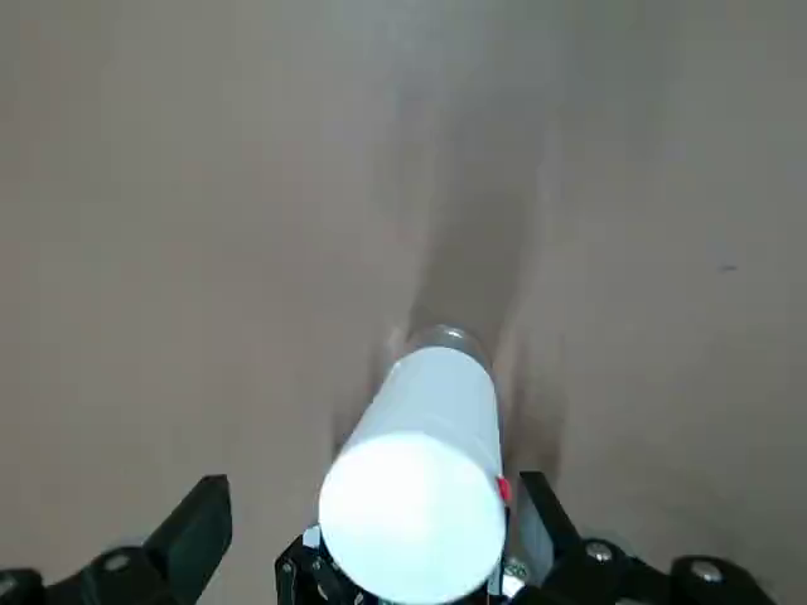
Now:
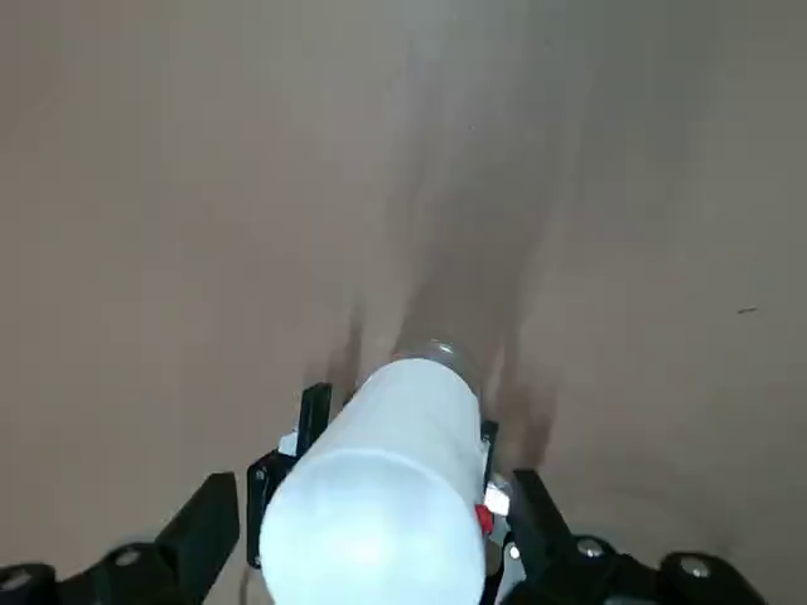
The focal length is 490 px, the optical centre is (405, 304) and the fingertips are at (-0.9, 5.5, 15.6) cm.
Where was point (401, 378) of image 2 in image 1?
[421, 365]
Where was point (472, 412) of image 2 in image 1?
[487, 392]
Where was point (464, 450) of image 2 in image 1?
[483, 429]
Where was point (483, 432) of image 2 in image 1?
[498, 420]
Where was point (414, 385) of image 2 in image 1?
[432, 370]
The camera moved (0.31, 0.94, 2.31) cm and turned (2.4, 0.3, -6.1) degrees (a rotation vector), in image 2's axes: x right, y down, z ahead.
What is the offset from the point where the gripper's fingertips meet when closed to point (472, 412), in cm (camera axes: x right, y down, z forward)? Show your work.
Match in image 1: (487, 392)
Lens distortion: small
Corrected for the turn = (487, 392) rotated by (-2.4, -0.3, 6.1) degrees = (474, 421)
Parallax in y = 421 - 412 = 9 px, too small to triangulate
Estimated depth: about 18.7 cm
Right of the camera = (x - centre x) * depth / focal length = (472 - 405) * 18.7 / 490 = 2.6 cm
Down from the camera = (y - centre y) * depth / focal length = (412 - 304) * 18.7 / 490 = 4.1 cm
Offset = (right, down, depth) - fingertips = (2.6, 4.1, 18.7) - (-0.9, 5.5, 15.6) = (3.5, -1.4, 3.1) cm
Would the fingertips close on that exact spot? no
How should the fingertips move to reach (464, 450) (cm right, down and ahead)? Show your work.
Match in image 1: (483, 429)
Lens distortion: small
Corrected for the turn = (483, 429) rotated by (-2.4, -0.3, 6.1) degrees = (466, 459)
Parallax in y = 459 - 450 = 9 px, too small to triangulate
Estimated depth: about 14.3 cm
Right of the camera = (x - centre x) * depth / focal length = (464 - 405) * 14.3 / 490 = 1.7 cm
Down from the camera = (y - centre y) * depth / focal length = (450 - 304) * 14.3 / 490 = 4.3 cm
Offset = (right, down, depth) - fingertips = (1.7, 4.3, 14.3) - (-0.9, 5.5, 15.6) = (2.6, -1.2, -1.3) cm
Would the fingertips close on that exact spot? maybe
